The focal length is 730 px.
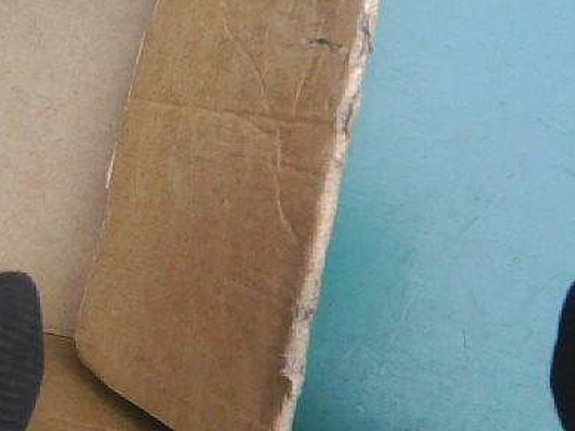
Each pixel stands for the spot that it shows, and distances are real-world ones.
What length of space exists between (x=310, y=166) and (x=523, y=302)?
0.141 meters

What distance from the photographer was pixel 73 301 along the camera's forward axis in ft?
0.940

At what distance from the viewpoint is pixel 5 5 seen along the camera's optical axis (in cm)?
28.1

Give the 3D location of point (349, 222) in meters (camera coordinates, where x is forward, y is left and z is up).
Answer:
(0.291, -0.024, -0.003)

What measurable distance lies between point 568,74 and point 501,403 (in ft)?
0.430

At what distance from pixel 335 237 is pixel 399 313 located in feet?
0.126

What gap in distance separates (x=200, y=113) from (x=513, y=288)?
0.144 metres

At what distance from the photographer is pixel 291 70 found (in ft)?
0.660

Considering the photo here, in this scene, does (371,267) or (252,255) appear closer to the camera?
(252,255)

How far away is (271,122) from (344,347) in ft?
0.396

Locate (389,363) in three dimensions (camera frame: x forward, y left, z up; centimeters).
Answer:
(29.3, -3.9, -5.7)

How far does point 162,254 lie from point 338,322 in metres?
0.088

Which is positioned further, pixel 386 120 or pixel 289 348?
pixel 386 120

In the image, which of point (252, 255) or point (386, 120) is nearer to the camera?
point (252, 255)

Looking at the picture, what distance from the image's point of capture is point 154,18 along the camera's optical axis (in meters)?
0.260

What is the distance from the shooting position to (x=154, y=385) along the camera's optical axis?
0.227m

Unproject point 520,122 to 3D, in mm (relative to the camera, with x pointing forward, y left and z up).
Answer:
(289, -93, 37)

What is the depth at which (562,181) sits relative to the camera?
11.40 inches

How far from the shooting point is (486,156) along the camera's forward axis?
0.289 metres

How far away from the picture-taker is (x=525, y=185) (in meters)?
0.290

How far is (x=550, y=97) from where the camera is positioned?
0.945ft
